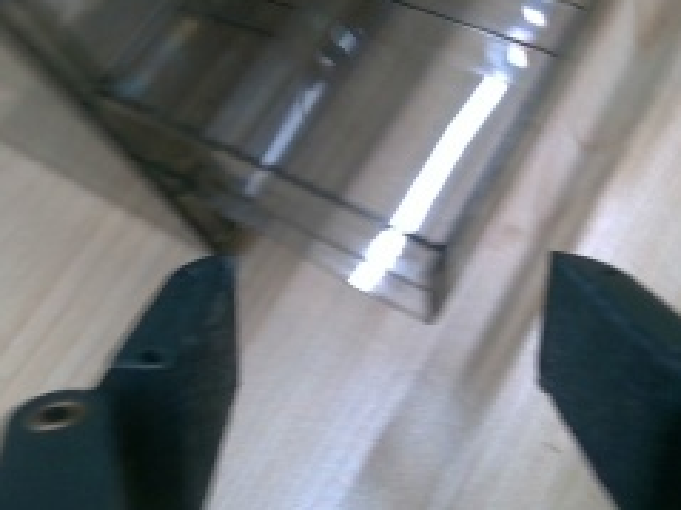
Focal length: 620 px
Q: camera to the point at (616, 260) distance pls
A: The camera is 16.7 cm from the point at (616, 260).
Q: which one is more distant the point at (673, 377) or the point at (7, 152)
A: The more distant is the point at (7, 152).
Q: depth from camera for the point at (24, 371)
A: Close to 19.3 cm.
